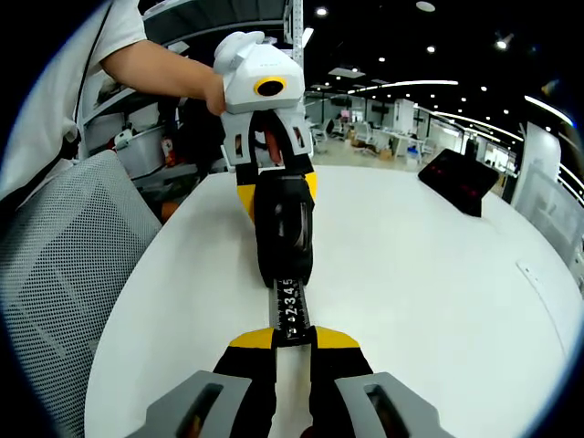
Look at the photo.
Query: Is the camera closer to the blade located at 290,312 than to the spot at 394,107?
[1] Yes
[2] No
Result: 1
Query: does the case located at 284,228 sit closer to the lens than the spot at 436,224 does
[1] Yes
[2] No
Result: 1
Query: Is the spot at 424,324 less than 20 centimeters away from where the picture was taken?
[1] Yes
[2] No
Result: 1
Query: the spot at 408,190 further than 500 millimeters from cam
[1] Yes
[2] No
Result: 2
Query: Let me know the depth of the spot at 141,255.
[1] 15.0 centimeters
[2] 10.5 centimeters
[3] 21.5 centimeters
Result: 3
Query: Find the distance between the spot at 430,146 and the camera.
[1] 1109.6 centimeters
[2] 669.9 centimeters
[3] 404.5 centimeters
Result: 3
